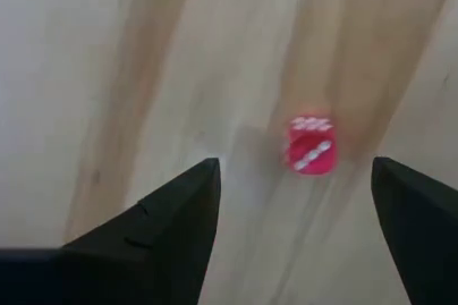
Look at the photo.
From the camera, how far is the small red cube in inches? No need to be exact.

4

